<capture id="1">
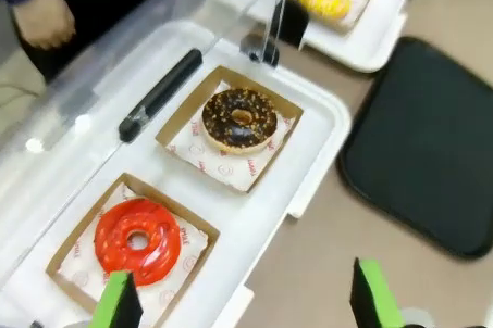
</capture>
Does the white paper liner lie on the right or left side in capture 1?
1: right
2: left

2: left

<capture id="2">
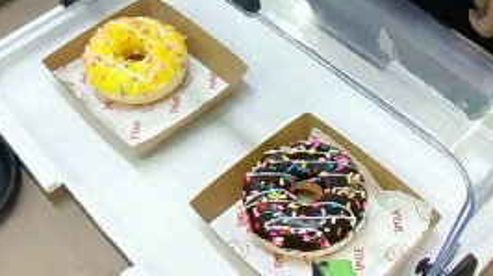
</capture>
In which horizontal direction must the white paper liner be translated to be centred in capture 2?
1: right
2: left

2: left

